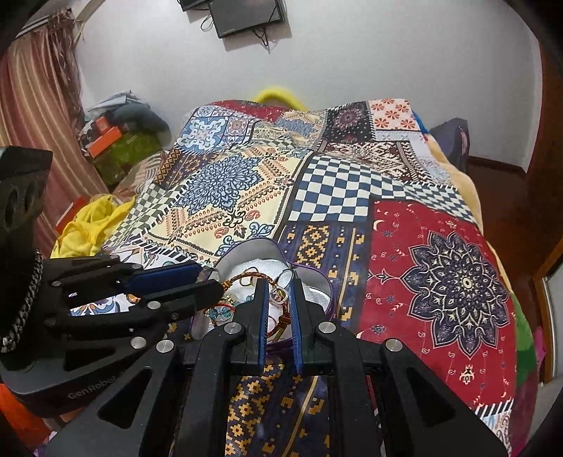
Prompt: Estimate depth: pixel x=346, y=139. Tell me briefly.
Response: Approximately 0.496 meters.

Prompt: Which is the closer of the two, pixel x=352, y=340 or pixel x=409, y=274? Answer in a sentence.
Response: It's pixel x=352, y=340.

Prompt: If I'm looking through this camera, how far away is pixel x=365, y=260? Tell me briefly.
Response: Maybe 0.172 meters.

Prompt: Guess how far pixel x=424, y=197 is from the lens. Tell me briefly.
Response: 0.239 meters, roughly.

Prompt: Camera-to-pixel x=335, y=243 range? Answer in a sentence.
Response: I'd say 0.194 meters.

Prompt: depth from camera for pixel x=349, y=234
Tell me briefly.
Response: 0.196 meters or so.

